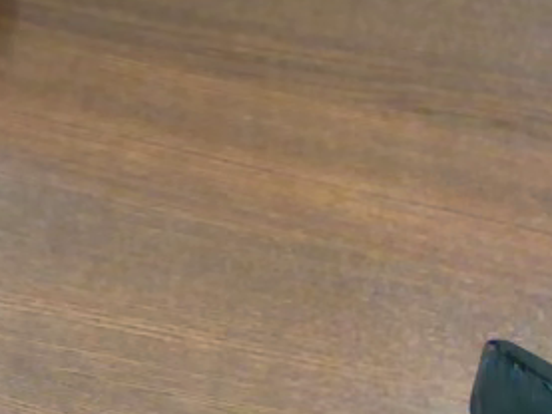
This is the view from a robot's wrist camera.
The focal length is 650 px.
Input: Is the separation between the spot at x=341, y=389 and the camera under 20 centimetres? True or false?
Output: False
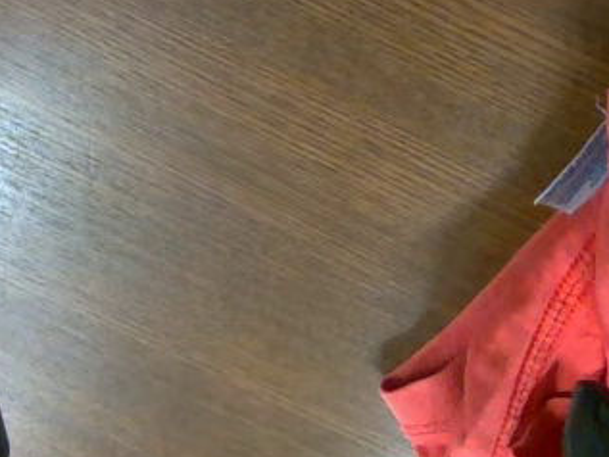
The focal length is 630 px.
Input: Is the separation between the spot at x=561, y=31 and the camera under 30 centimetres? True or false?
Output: True
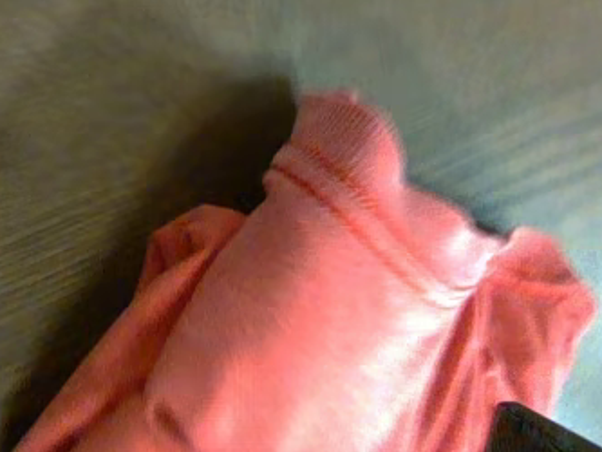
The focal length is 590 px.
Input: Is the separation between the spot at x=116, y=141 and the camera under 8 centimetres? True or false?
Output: False
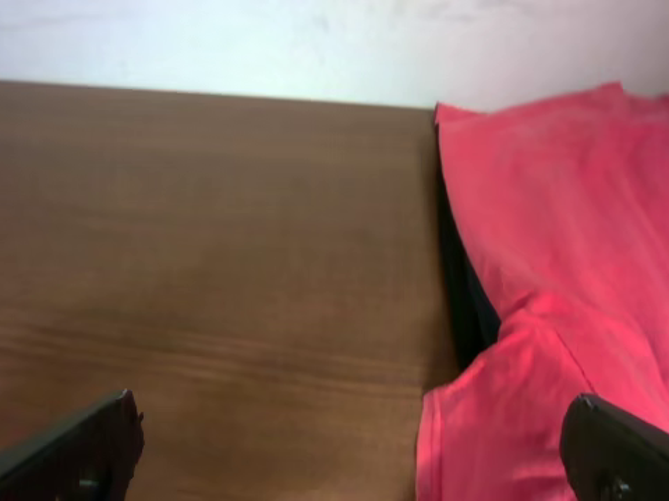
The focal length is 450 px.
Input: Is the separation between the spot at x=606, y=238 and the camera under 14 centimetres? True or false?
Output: False
